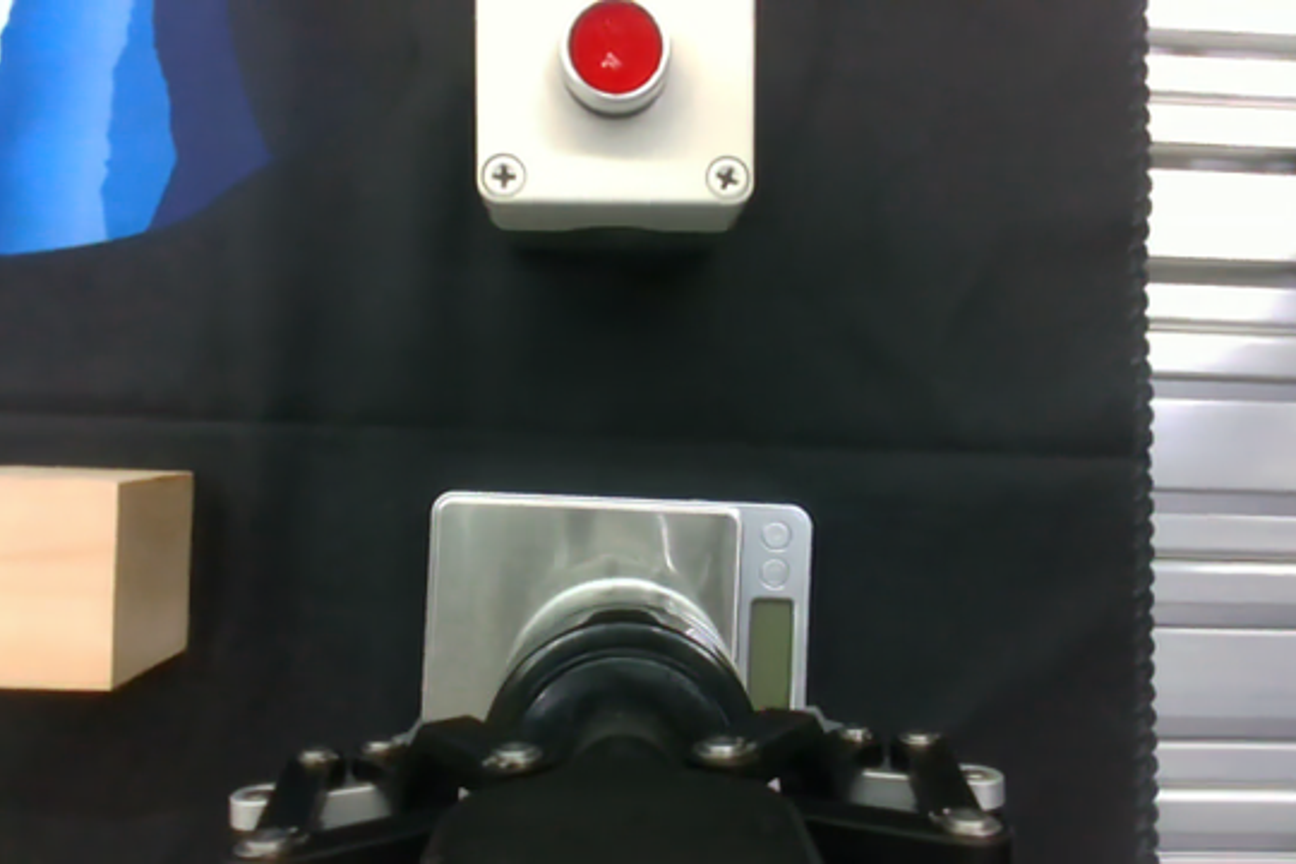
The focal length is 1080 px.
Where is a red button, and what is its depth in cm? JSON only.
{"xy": [634, 51], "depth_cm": 27.7}
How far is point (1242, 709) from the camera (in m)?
0.38
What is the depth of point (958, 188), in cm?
37.9
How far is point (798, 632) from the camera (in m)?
0.37
